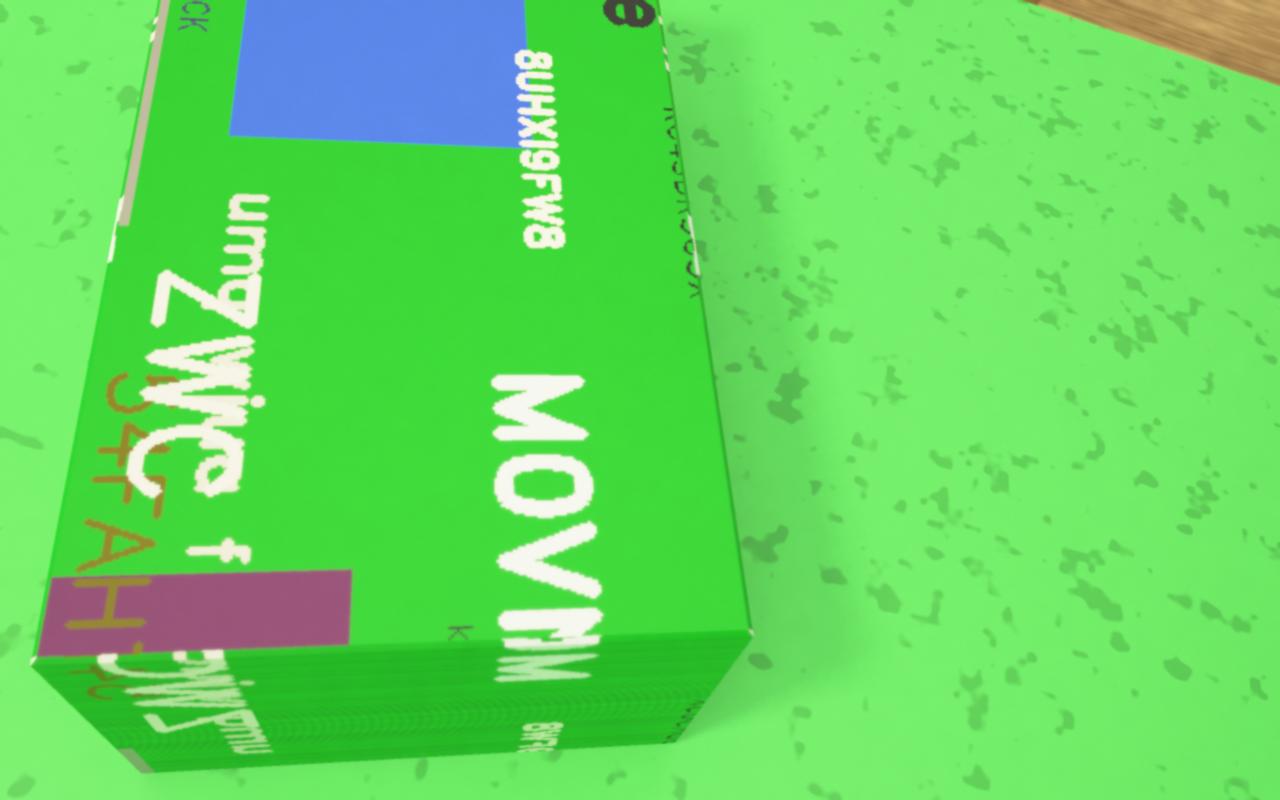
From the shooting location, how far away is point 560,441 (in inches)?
6.33

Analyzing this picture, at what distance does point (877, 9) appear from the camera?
321mm

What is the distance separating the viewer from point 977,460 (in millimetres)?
244

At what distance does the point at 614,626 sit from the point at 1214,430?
7.10 inches

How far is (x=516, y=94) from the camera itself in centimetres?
19.6

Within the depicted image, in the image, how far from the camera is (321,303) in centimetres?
16.7

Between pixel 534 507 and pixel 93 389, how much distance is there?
0.210 ft

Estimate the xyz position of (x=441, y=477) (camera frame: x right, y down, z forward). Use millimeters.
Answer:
(-28, 11, 155)

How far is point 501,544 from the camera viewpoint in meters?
0.151

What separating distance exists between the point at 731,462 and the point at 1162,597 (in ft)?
0.316

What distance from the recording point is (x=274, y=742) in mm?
175

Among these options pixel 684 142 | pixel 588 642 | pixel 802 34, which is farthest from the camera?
pixel 802 34

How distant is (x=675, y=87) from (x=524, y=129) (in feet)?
0.359

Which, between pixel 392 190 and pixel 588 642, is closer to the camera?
pixel 588 642

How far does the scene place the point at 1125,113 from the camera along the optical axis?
31.4cm

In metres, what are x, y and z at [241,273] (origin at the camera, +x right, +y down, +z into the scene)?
(-0.061, -0.019, 0.167)

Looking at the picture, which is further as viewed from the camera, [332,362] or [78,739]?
[78,739]

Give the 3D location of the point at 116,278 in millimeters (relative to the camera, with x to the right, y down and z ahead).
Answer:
(-78, -18, 163)

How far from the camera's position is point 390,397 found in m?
0.160

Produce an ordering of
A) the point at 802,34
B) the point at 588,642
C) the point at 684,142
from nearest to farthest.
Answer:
the point at 588,642
the point at 684,142
the point at 802,34

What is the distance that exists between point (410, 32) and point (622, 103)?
0.041 meters

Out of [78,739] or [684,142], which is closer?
[78,739]
